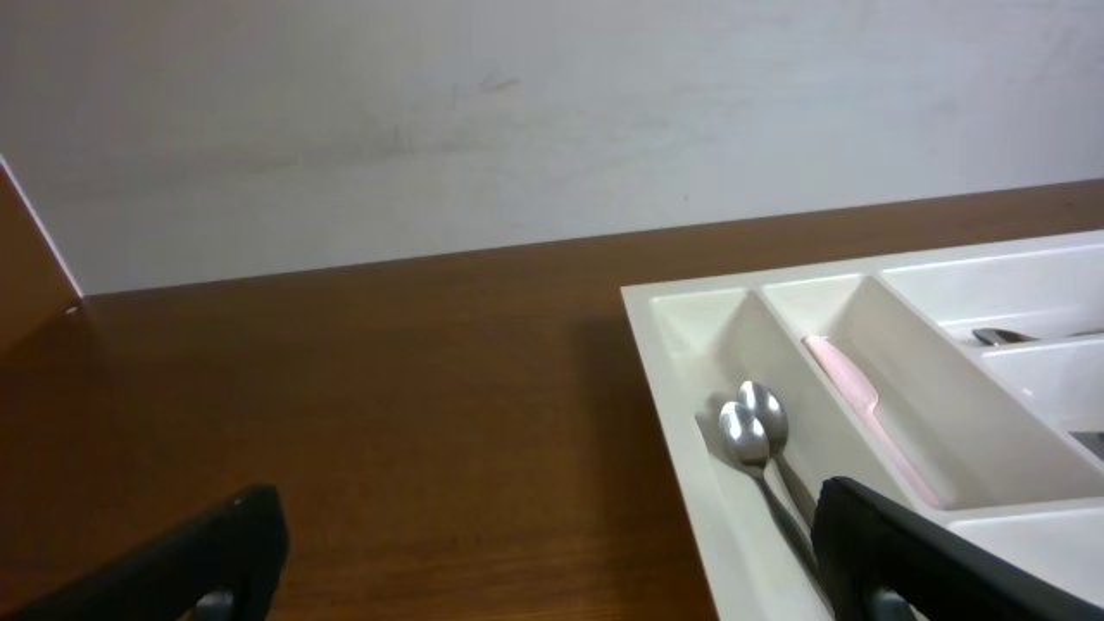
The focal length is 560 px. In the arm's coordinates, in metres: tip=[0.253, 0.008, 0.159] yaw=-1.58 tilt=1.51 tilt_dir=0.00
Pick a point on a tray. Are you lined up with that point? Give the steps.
Tray: at (991, 411)
Going straight down, the gripper lands: below the picture
Gap right in the picture ≈ 0.209 m
Gap up in the picture ≈ 0.154 m
Picture right, in the arm's axes = (cos(yaw), sin(yaw)) = (cos(-1.58), sin(-1.58)) = (-0.009, -1.000)
Picture up, in the arm's axes = (-sin(yaw), cos(yaw)) = (1.000, -0.009)
Move = gap right × picture right + gap up × picture up = 0.209 × (-0.009, -1.000) + 0.154 × (1.000, -0.009) = (0.152, -0.210) m
Target = tip + move = (0.253, 0.008) + (0.152, -0.210) = (0.405, -0.202) m
Distance to move = √(0.152² + (-0.210)²) = 0.259 m
Lined up (within 0.02 m)? 0.259 ≥ 0.02, so no
